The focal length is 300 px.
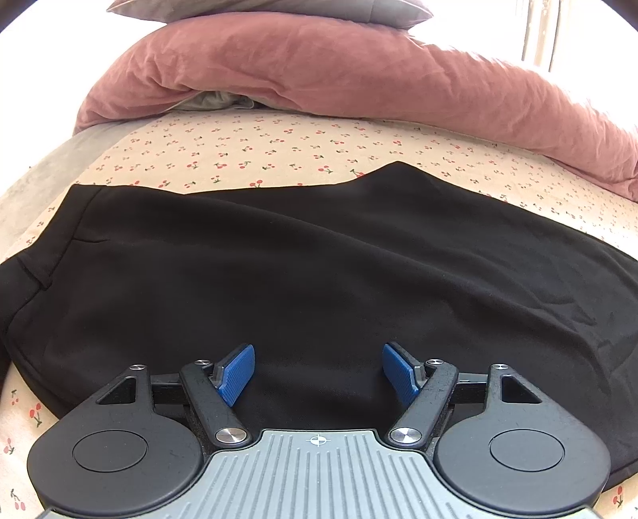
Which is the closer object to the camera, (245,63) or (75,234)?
(75,234)

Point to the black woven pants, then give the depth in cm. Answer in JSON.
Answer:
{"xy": [319, 279], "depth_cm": 18.0}

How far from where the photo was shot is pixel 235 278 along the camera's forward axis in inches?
7.01

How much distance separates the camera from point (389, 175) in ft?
0.873

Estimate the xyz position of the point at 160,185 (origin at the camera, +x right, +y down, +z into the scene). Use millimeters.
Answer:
(-174, -99, 283)

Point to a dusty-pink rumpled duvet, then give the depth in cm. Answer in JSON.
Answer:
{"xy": [359, 76], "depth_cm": 36.0}

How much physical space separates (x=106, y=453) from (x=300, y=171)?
295mm

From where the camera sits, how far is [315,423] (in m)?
0.123

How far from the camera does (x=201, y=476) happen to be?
48 mm

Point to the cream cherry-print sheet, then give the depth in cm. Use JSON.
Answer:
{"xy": [255, 147], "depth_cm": 33.8}

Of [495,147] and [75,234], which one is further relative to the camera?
[495,147]

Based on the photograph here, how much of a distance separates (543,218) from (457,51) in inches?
12.47

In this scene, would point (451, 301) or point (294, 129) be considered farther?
point (294, 129)

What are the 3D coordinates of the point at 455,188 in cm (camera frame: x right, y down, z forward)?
(13.8, -8.8, 26.9)

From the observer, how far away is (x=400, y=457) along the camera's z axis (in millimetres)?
55

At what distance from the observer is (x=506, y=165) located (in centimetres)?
37.3

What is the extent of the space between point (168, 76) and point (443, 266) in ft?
1.674

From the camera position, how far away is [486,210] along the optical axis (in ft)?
0.830

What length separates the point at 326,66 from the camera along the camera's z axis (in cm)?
35.9

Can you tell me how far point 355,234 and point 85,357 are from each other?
20.0 cm
